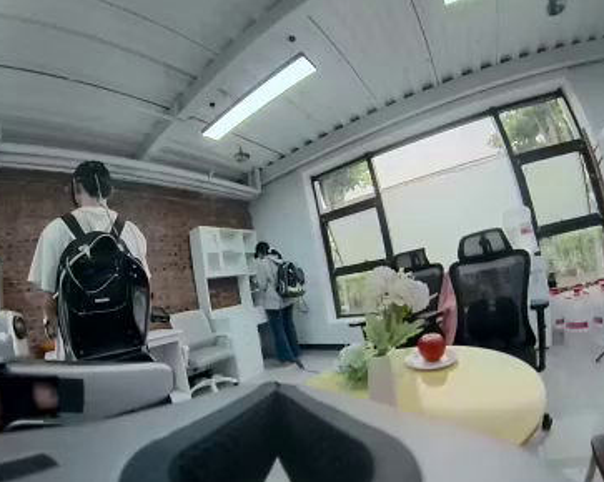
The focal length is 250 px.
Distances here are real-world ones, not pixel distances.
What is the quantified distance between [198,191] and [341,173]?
6.836ft

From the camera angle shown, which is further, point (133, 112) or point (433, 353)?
point (133, 112)

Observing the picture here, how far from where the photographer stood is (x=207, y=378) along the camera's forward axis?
2526 mm

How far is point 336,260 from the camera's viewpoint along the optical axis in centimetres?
367.3

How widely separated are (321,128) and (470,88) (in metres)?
1.837

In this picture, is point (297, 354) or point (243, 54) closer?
point (243, 54)

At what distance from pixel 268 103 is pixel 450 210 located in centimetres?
244.0

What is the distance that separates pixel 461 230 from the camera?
2.785 m

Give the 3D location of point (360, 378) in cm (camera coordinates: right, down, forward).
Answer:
(16.0, 36.4, 60.6)

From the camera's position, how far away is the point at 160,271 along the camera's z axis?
2668 millimetres

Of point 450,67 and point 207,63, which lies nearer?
point 207,63

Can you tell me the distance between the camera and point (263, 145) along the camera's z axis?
10.887 feet

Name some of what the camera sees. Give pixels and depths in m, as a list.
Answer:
- red apple (431, 346): 0.617 m

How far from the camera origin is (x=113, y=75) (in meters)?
1.570

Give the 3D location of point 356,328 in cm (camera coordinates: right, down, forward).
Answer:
(73.1, 113.8, 314.2)

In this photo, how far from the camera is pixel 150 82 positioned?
1.801 meters

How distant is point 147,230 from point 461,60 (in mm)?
3943

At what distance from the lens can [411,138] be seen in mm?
3120
